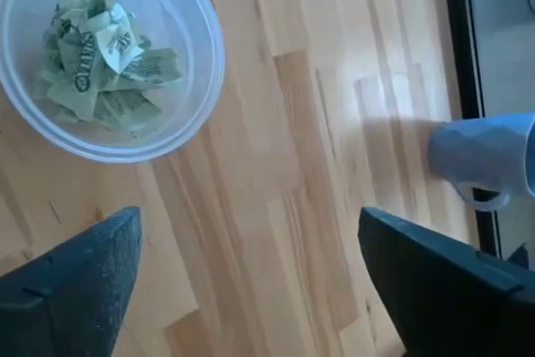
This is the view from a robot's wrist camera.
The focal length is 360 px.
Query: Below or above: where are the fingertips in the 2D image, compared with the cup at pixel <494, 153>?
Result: below
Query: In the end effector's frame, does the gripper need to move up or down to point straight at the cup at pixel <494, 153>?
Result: down
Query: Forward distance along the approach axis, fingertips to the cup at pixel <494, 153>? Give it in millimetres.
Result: 245 mm
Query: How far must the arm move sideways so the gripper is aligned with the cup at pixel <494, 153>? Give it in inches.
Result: 10.5 in right
